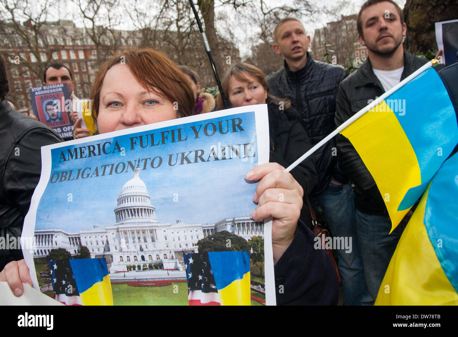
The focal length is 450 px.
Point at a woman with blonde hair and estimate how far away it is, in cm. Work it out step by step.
Position in the image: (279, 124)
Edges: (235, 64), (311, 221)
Size in the image = √((311 − 235)² + (221 − 64)²) = 174 px
Actual size ≈ 83.0 cm
Depth = focal length × actual size / size in the image = 450 × 83.0 / 174 = 214.7 cm
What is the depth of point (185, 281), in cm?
111.9
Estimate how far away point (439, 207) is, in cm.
115.4
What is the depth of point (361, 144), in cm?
135.3
